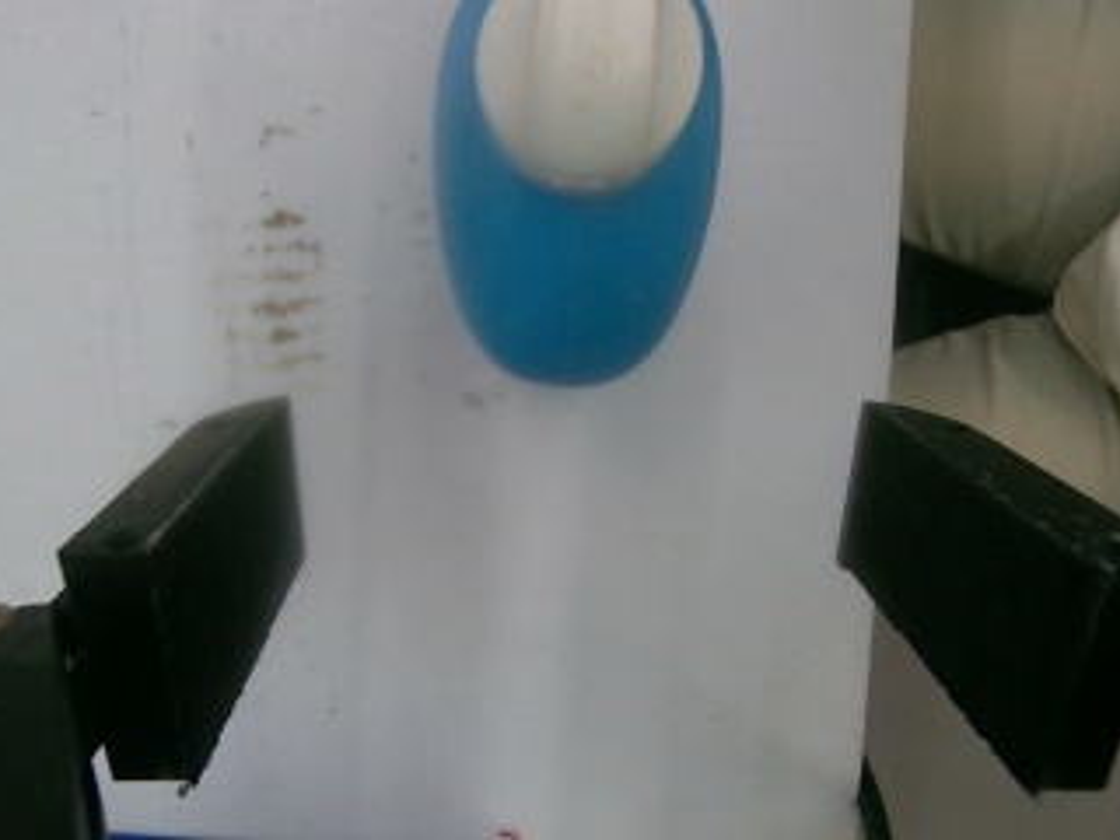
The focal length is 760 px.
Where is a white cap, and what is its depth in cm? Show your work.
Position in the image: (586, 61)
Opposite edges: (481, 96), (694, 96)
Apparent size = 694 − 481 = 213 px
Actual size ≈ 3.0 cm
Depth = focal length × actual size / apparent size = 760 × 3.0 / 213 = 10.7 cm
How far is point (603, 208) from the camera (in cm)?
12.2
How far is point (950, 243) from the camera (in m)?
0.46
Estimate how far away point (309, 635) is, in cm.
31.8
